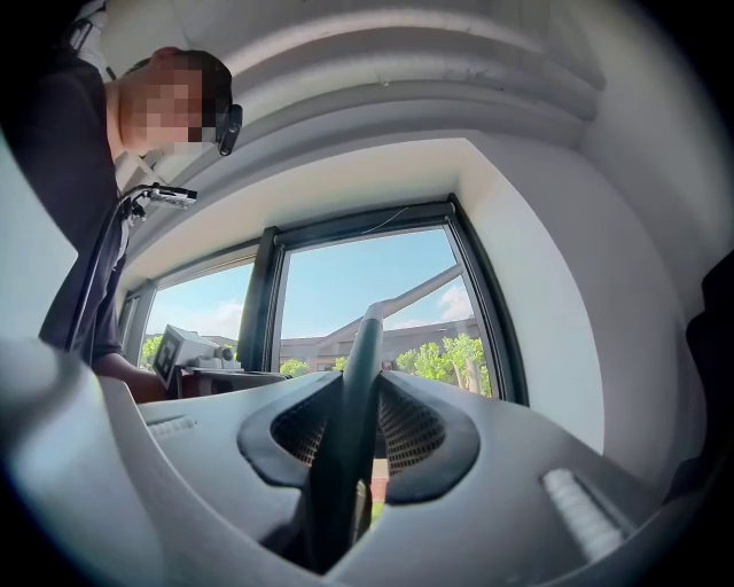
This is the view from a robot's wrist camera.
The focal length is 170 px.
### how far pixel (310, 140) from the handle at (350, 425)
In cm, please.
81.4 cm

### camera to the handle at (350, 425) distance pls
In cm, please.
7.9 cm

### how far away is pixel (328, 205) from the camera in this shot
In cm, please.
68.3 cm

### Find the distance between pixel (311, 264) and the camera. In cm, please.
75.5 cm

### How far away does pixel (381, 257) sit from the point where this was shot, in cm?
71.3 cm

